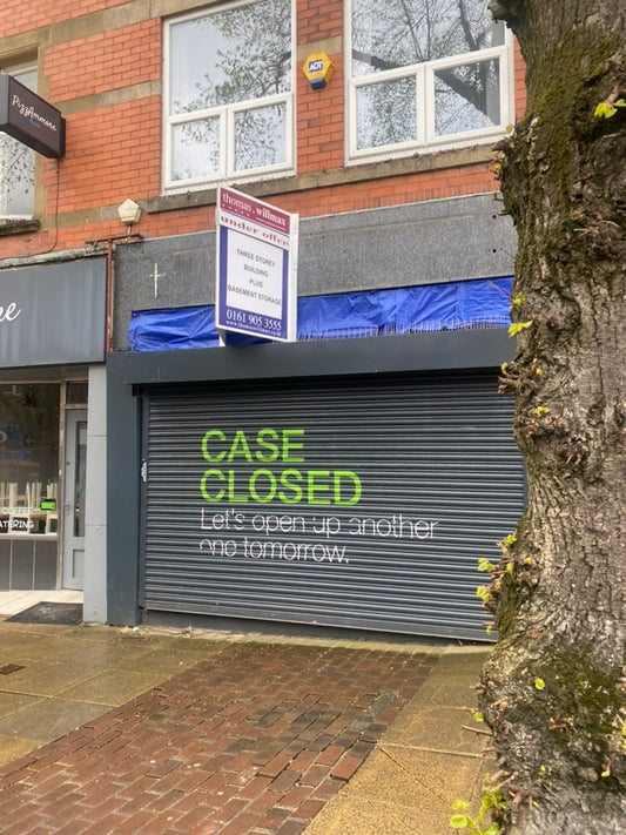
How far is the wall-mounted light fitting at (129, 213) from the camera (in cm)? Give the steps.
Opposite edges: (128, 198), (128, 225)
Actual size ≈ 28.7 cm
Size in pixels = 225 − 198 = 27 px
Focal length ≈ 720 px
Depth = focal length × actual size / size in pixels = 720 × 28.7 / 27 = 765.3 cm
